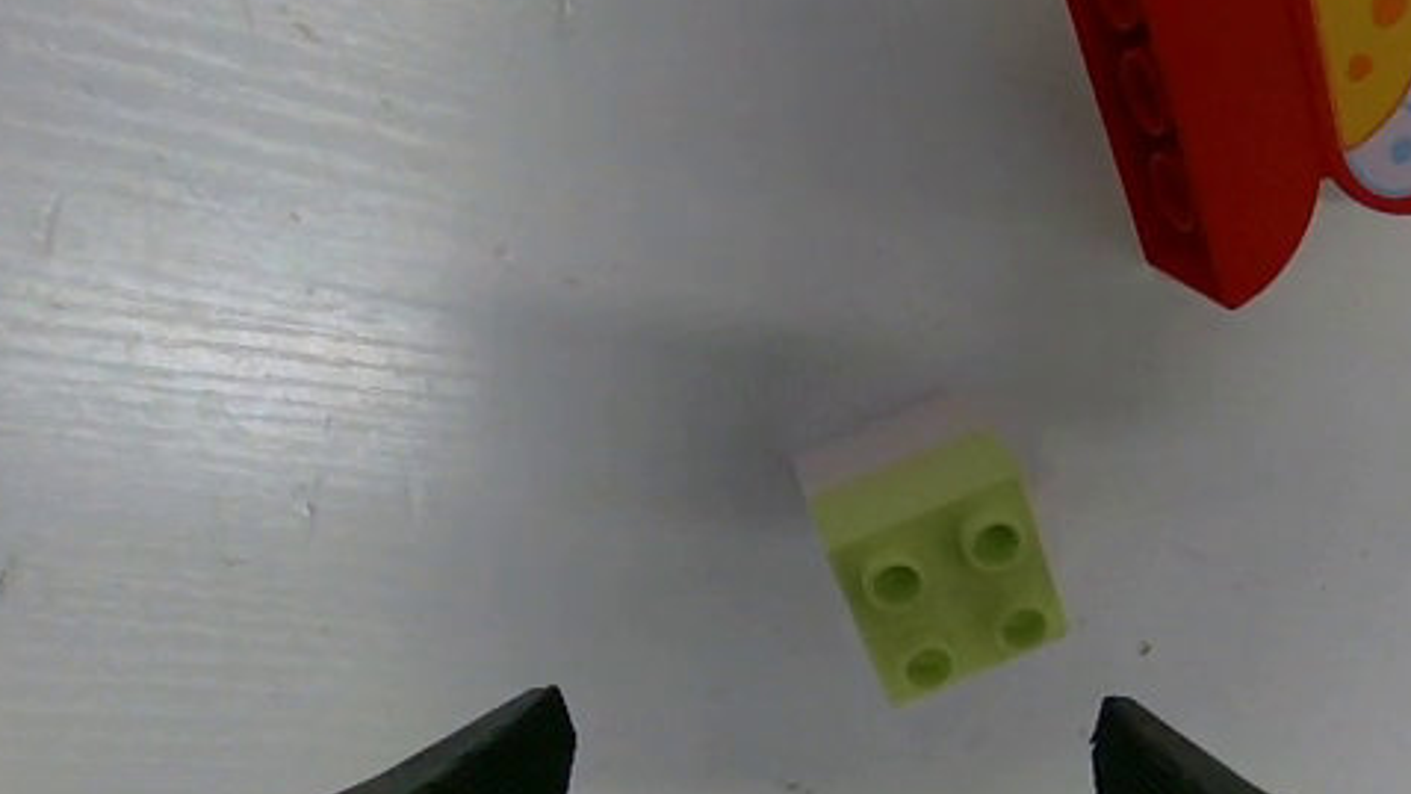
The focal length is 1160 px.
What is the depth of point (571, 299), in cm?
18.5
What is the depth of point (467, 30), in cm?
16.5
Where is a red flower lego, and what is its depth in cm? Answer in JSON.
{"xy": [1276, 36], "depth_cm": 15.7}
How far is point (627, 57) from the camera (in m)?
0.17
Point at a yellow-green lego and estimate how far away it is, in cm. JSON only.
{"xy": [931, 568], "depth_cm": 17.5}
